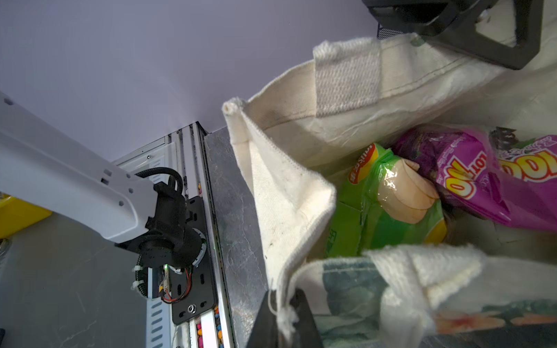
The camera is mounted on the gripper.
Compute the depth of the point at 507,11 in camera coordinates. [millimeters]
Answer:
Its depth is about 139 millimeters.
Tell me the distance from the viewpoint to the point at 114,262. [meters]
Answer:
Somewhere near 0.449 meters.
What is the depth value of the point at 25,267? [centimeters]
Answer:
49.6 centimeters, roughly.
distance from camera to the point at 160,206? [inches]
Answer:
The camera is 12.0 inches from the point at 160,206.
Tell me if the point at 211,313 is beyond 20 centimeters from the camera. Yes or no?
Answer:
Yes.
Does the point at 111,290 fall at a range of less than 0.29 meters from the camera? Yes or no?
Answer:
No.
